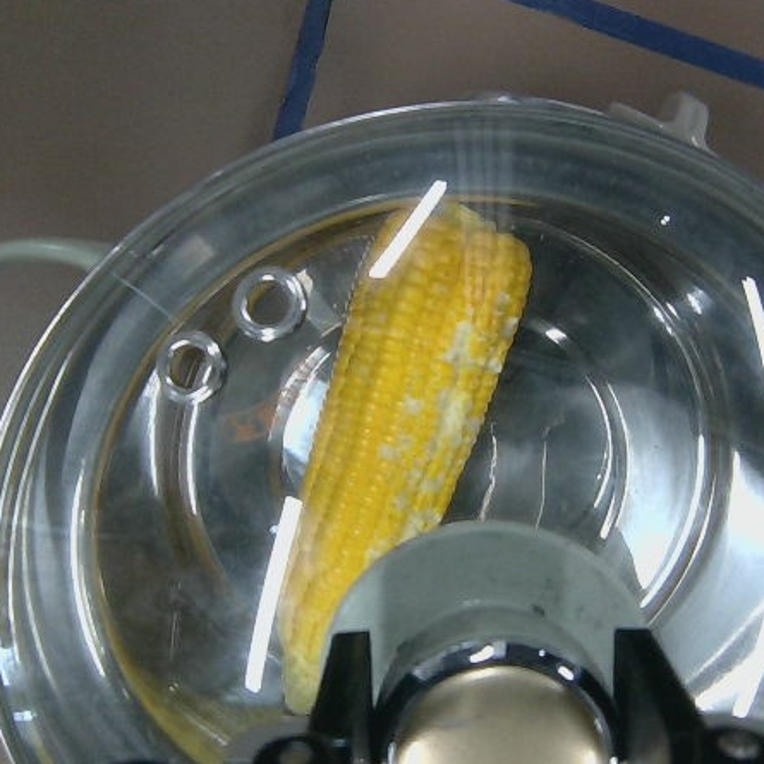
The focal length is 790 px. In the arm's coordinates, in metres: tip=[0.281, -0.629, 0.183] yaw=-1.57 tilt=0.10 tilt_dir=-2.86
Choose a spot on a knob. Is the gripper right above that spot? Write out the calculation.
Knob: at (490, 751)
Going straight down, the gripper lands at: (493, 679)
Offset right in the image: about -0.002 m
Offset up in the image: about 0.000 m
Image right, in the arm's axes = (cos(yaw), sin(yaw)) = (cos(-1.57), sin(-1.57)) = (0.001, -1.000)
Image up, in the arm's axes = (-sin(yaw), cos(yaw)) = (1.000, 0.001)
Move = offset right * image right + offset up * image up = -0.002 * (0.001, -1.000) + 0.000 * (1.000, 0.001) = (0.000, 0.002) m
Target = tip + move = (0.281, -0.629) + (0.000, 0.002) = (0.281, -0.627) m
Length of the move = sqrt(0.000^2 + 0.002^2) = 0.002 m
Lined up (within 0.02 m)? 0.002 < 0.02, so yes
